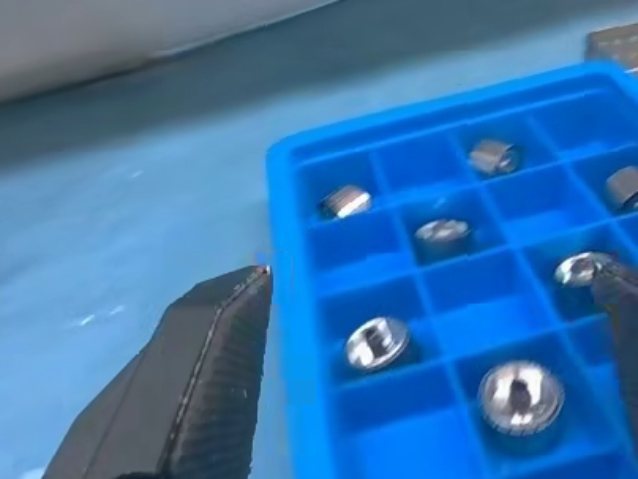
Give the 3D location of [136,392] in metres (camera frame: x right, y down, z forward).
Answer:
(-0.021, 0.017, 0.072)

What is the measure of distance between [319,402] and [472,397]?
6.7 centimetres

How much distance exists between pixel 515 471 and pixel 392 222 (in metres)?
0.138

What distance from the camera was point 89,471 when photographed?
0.209 ft

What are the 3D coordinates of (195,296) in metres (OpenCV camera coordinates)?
(-0.017, 0.008, 0.089)

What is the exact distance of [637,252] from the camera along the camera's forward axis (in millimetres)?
264

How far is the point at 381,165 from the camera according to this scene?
347mm

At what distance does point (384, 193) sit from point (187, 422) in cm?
27.4

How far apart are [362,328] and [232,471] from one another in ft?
0.641

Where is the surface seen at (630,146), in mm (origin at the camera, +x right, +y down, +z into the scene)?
(166, -50, 315)

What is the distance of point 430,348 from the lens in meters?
0.271

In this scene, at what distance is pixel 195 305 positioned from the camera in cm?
8.6

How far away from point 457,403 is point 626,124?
194 mm

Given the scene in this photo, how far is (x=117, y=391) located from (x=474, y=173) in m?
0.280

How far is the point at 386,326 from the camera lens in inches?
10.70

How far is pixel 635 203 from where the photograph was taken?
0.936ft

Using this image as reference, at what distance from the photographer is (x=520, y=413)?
233 mm

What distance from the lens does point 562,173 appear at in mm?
309
